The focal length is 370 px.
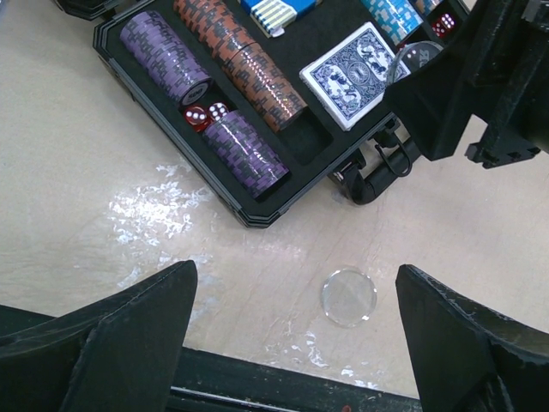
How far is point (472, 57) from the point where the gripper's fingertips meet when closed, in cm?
14.0

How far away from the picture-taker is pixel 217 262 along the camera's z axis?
35.7 cm

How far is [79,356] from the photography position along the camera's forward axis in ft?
0.25

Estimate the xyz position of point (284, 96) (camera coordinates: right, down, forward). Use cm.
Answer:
(0.9, -9.2, 31.3)

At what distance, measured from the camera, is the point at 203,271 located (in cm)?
35.5

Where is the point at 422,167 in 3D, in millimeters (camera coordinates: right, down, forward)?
(170, -44, 409)

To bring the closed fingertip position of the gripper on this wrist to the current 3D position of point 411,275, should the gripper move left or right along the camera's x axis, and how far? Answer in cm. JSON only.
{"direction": "right", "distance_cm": 3.8}

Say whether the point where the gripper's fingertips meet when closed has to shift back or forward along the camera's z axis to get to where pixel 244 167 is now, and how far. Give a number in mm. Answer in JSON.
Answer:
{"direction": "forward", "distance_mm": 157}

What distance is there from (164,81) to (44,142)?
0.413ft

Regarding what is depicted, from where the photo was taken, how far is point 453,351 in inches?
3.37

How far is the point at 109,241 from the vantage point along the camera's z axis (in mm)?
342

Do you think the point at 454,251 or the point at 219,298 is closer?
the point at 219,298

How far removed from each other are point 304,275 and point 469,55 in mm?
252

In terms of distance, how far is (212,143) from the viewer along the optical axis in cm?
30.9

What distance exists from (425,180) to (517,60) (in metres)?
0.24

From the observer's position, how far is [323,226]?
0.38 metres

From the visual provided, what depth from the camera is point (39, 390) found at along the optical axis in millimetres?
67

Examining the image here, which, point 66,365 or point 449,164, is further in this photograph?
point 449,164

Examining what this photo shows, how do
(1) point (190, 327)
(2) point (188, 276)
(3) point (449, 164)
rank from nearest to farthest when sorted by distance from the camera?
(2) point (188, 276)
(1) point (190, 327)
(3) point (449, 164)

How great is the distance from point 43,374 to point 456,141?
0.22 m

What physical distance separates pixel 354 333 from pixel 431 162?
0.21m

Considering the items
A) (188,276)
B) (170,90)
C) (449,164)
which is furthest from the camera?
(449,164)

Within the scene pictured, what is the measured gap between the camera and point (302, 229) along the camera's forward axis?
376 millimetres

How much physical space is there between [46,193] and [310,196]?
0.774 feet

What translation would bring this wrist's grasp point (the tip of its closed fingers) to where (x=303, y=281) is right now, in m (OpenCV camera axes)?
(0.021, 0.051, 0.223)

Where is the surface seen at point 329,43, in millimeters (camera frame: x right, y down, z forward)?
(52, -152, 342)

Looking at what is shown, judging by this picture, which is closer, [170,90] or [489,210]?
[170,90]
